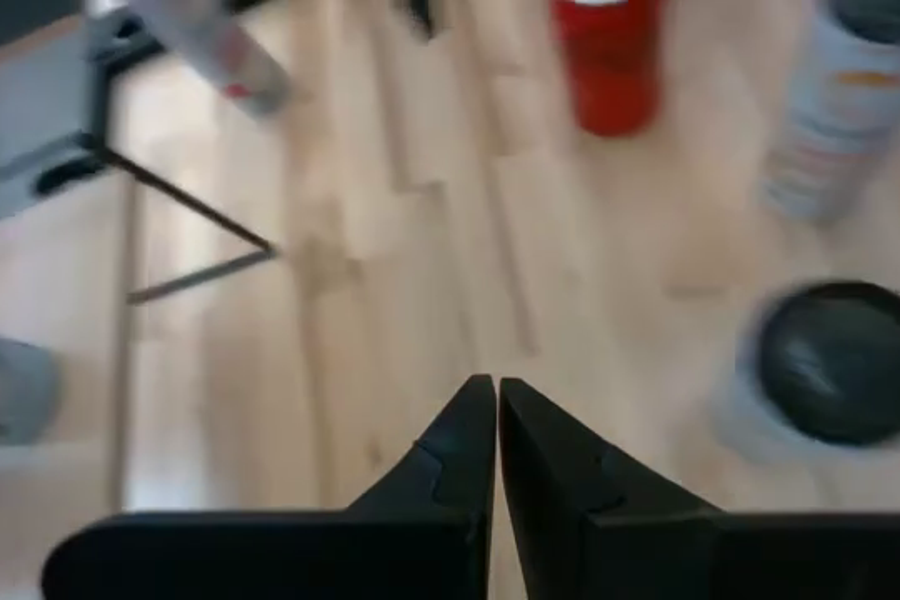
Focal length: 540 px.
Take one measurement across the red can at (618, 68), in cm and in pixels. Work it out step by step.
Actual size ≈ 5.5 cm
Endpoints: (567, 68), (659, 68)
Apparent size = 659 − 567 = 92 px
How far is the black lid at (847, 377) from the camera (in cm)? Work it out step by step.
Actual size ≈ 5.2 cm
Endpoints: (838, 444), (860, 282)
Apparent size = √((860 − 838)² + (444 − 282)²) = 163 px
Depth = focal length × actual size ÷ apparent size = 540 × 5.2 ÷ 163 = 17.2 cm
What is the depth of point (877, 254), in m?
0.309
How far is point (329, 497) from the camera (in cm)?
38.0
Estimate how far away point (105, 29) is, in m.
0.613
